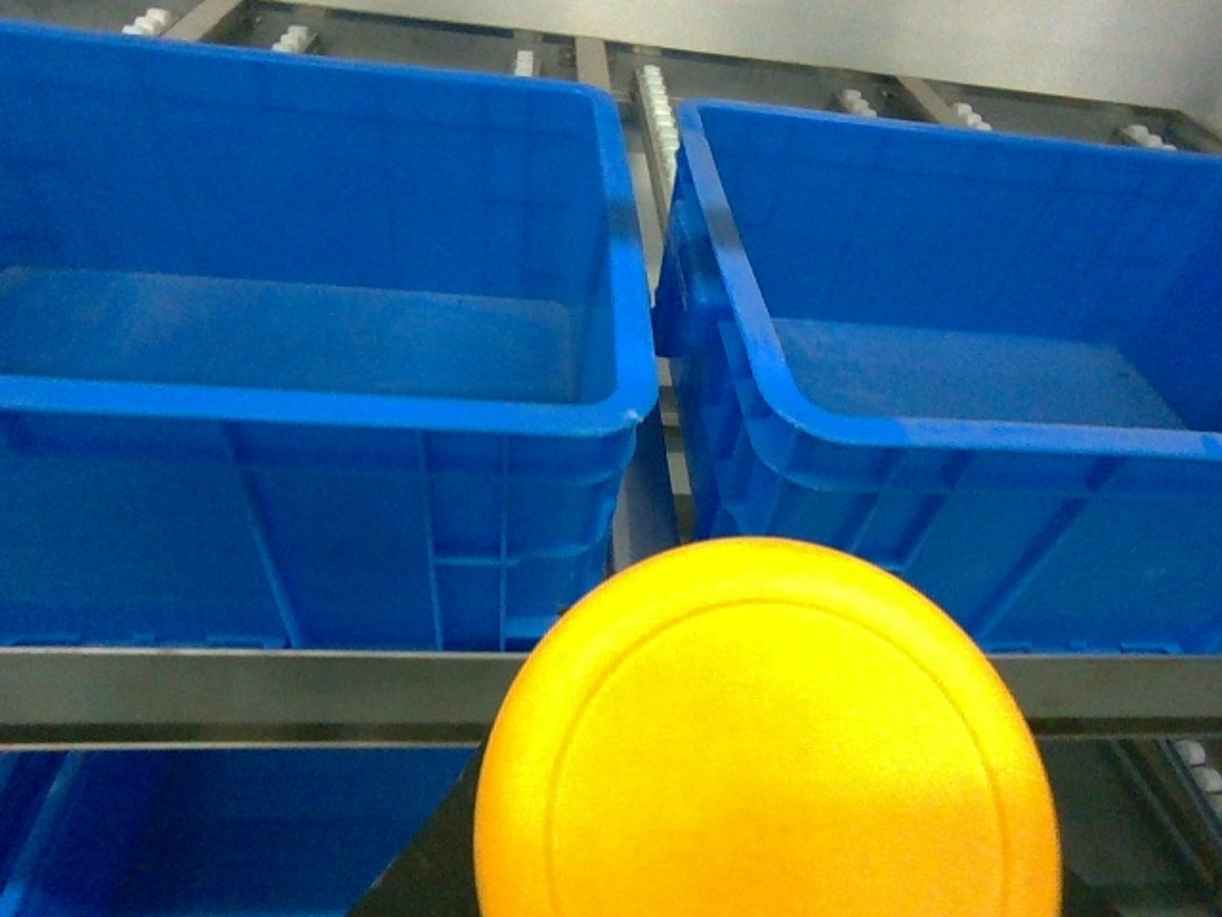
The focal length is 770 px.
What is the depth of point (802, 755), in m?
0.075
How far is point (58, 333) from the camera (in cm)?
48.9
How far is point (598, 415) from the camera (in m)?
0.257
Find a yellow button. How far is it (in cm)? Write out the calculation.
Location: (762, 738)
Endpoints: (493, 726), (1028, 726)
Size in pixels = 1028 - 493 = 535 px
Actual size ≈ 5.6 cm
Depth = focal length · actual size / size in pixels = 770 · 5.6 / 535 = 8.1 cm
